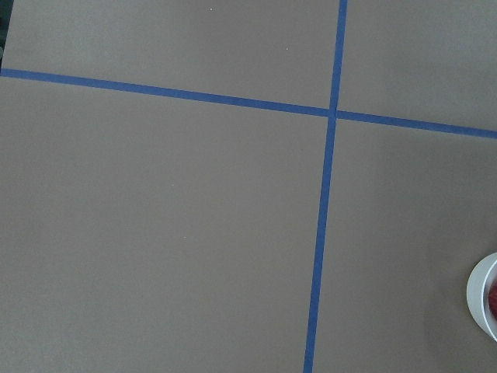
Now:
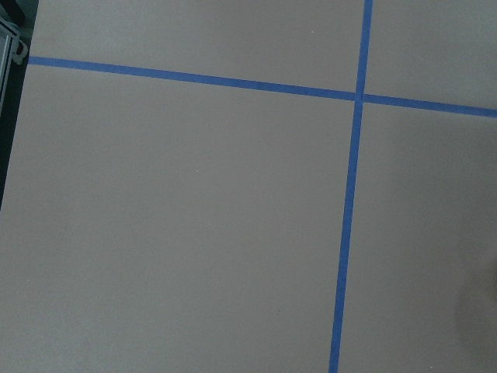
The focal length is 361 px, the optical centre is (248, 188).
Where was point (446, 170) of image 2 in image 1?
[415, 185]
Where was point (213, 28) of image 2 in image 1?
[189, 43]
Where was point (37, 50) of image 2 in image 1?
[10, 63]
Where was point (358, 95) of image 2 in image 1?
[331, 112]
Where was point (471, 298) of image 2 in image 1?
[440, 308]
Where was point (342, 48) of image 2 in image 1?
[316, 65]
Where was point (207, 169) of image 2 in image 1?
[183, 184]
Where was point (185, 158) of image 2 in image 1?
[161, 173]
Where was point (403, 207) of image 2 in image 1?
[375, 220]
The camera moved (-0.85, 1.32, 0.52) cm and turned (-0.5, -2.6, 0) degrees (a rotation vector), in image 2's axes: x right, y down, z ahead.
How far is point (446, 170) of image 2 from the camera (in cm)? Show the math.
In image 1: (415, 185)
Lens distortion: small
Corrected for the turn = (415, 185) rotated by (0.5, 2.6, 0) degrees = (435, 182)
Parallax in y = 182 − 170 = 12 px
Pixels from centre = 182 − 188 = -6 px
Depth = (focal length × move down − pixels from centre × move ahead) / parallax = (361 × 1.32 − (-6) × 0.52) / 12 = (476.52 − (-3.12)) / 12 = 479.64 / 12 = 40.0 cm
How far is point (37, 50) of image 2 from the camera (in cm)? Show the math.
In image 1: (10, 63)
Lens distortion: small
Corrected for the turn = (10, 63) rotated by (0.5, 2.6, 0) degrees = (32, 63)
Parallax in y = 63 − 50 = 13 px
Pixels from centre = 63 − 188 = -125 px
Depth = (focal length × move down − pixels from centre × move ahead) / parallax = (361 × 1.32 − (-125) × 0.52) / 13 = (476.52 − (-65)) / 13 = 541.52 / 13 = 41.7 cm
